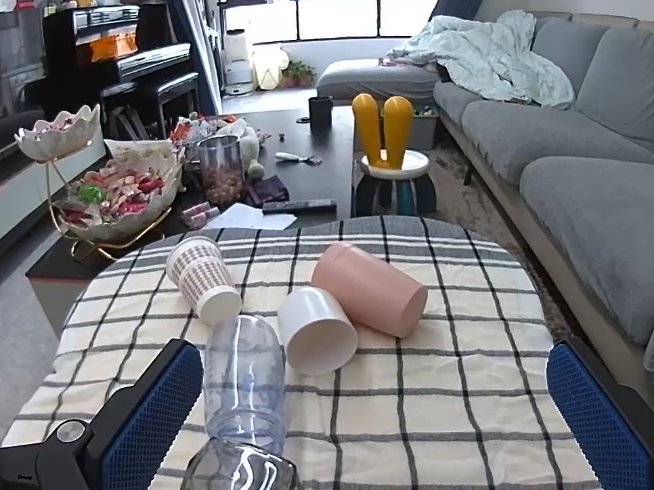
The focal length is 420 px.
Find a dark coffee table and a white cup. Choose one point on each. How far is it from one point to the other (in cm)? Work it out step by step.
Dark coffee table: pixel (323, 180), depth ≈ 103.3 cm
White cup: pixel (315, 329), depth ≈ 35.7 cm
Gap in the image plane ≈ 21.4 cm
Depth gap = 103.3 - 35.7 = 67.6 cm
Distance = √(gap in the image plane² + depth gap²) = √(21.4² + 67.6²) = 70.9 cm
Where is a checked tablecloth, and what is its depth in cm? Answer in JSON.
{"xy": [437, 436], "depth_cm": 31.5}
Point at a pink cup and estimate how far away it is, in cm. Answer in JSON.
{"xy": [368, 289], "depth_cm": 40.8}
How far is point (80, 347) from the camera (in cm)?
38.3
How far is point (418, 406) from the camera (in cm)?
34.4
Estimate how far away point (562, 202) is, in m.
0.952
